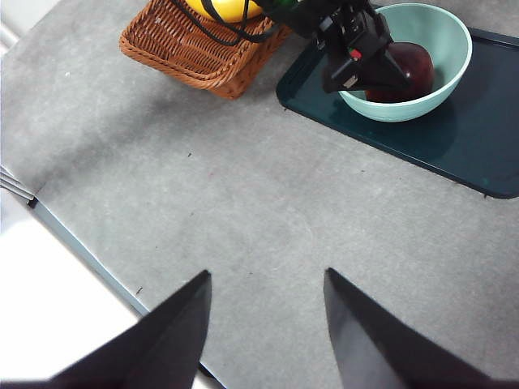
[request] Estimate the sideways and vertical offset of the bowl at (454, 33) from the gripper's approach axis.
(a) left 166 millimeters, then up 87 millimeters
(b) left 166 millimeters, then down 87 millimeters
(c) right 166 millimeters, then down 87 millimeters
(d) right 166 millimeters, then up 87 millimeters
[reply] (d) right 166 millimeters, then up 87 millimeters
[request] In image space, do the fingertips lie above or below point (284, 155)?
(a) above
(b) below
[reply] (b) below
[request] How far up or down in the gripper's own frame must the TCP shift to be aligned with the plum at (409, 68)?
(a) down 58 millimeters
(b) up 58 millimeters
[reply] (b) up 58 millimeters
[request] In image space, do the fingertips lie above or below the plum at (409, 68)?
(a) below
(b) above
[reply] (a) below
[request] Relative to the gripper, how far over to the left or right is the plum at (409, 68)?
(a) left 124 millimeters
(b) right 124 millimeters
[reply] (b) right 124 millimeters
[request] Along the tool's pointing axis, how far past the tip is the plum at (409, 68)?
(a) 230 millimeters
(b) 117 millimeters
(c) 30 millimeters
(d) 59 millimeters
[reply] (a) 230 millimeters
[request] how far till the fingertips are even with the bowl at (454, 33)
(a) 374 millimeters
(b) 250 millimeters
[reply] (b) 250 millimeters
